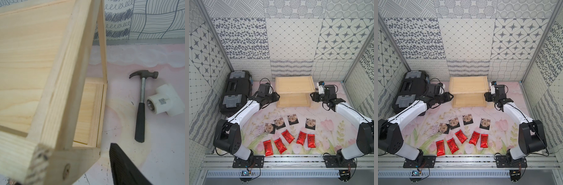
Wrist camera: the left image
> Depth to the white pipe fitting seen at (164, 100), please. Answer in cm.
roughly 23.2 cm
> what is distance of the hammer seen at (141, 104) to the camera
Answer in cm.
roughly 26.0 cm
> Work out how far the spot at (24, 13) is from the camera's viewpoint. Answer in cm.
roughly 13.3 cm
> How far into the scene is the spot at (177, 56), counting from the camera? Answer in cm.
roughly 31.0 cm
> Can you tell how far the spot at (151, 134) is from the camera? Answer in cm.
roughly 24.3 cm
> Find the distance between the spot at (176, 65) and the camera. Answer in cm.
roughly 30.1 cm
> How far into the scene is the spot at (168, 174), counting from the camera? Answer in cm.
roughly 21.5 cm
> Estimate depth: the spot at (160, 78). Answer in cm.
roughly 28.8 cm
